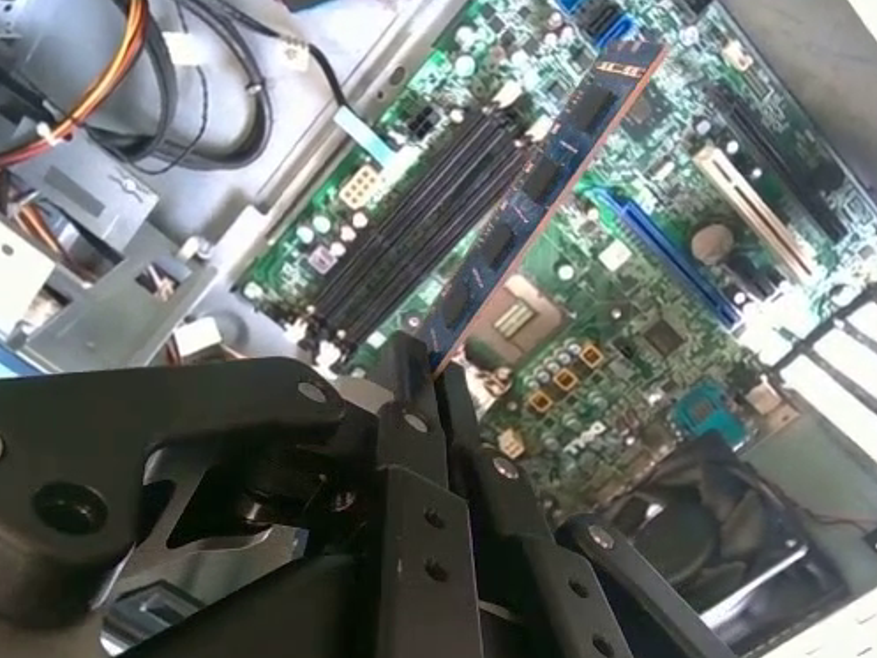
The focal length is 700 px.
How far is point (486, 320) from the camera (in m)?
0.364
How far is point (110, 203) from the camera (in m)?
0.299
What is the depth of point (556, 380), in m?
0.373
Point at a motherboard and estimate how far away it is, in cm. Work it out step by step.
Pixel: (719, 231)
Endpoints: (404, 88), (776, 395)
Size in the image = √((776 − 404)² + (395 − 88)²) = 482 px
Real size ≈ 24.2 cm
Depth = focal length × real size ÷ size in the image = 700 × 24.2 ÷ 482 = 35.1 cm
